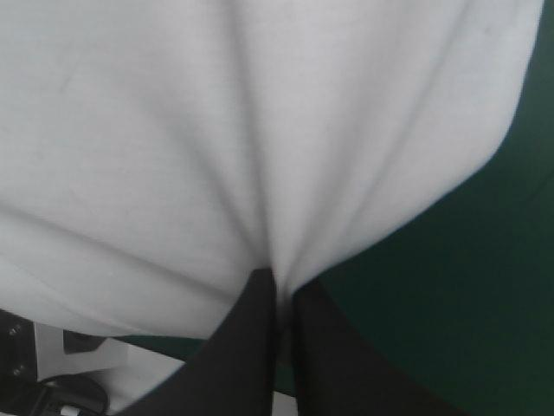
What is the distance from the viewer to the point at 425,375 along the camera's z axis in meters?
0.170

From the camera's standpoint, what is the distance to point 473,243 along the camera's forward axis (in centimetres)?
14.5

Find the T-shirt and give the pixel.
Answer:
[260,130]

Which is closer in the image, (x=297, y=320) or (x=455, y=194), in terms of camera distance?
(x=297, y=320)

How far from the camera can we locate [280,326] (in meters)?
0.113

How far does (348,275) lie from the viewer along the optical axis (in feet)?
0.529

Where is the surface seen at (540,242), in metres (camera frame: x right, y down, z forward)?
(0.087, 0.018, 0.141)

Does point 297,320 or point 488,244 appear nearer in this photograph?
point 297,320

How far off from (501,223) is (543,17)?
0.205 ft

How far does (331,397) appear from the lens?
63 millimetres

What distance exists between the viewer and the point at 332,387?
66mm

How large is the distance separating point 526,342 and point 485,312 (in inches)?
0.75

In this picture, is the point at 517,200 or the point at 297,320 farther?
the point at 517,200

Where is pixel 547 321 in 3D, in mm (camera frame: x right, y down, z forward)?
(95, 47, 150)

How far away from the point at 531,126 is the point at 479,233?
38mm

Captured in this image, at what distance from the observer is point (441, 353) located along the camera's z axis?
16.5 cm

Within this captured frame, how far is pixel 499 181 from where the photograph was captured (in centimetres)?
13.6

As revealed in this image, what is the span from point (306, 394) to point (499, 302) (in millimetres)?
104
